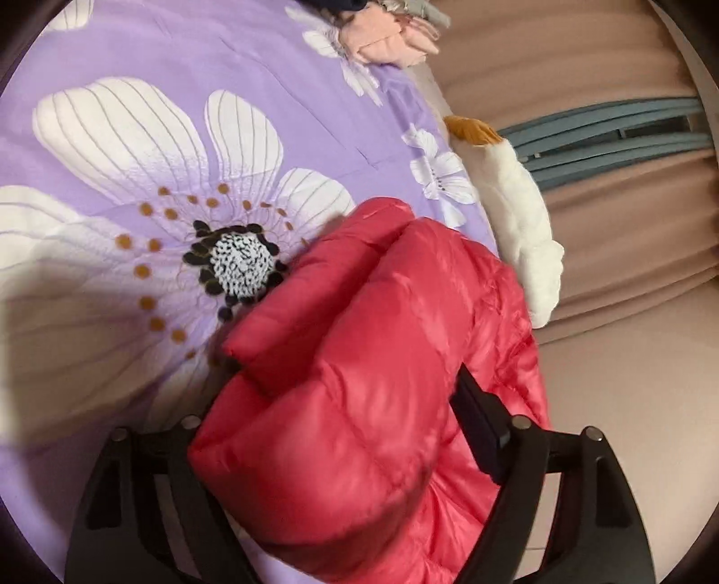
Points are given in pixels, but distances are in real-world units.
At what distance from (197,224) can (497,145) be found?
2.097 ft

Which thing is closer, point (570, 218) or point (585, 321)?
point (570, 218)

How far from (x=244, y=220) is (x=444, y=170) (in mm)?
494

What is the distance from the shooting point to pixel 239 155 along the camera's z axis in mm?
124

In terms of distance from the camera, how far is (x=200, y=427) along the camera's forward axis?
0.204 feet

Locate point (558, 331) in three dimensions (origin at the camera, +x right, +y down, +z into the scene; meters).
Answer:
(1.181, 0.223, 1.328)

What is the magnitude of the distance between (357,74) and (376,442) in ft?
1.597

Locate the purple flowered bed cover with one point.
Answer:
[134,59]

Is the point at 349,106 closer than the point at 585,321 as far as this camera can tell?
Yes

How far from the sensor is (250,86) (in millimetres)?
140

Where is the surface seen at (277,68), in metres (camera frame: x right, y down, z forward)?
(-0.072, -0.195, 0.171)

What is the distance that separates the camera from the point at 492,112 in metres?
0.969

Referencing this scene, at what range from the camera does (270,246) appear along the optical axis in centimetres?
12.9

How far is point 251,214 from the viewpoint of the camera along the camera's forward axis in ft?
0.405

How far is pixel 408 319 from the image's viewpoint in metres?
0.088

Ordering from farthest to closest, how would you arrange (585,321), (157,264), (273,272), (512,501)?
(585,321) → (273,272) → (157,264) → (512,501)

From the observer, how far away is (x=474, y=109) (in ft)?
3.275

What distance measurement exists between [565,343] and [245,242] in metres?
1.790
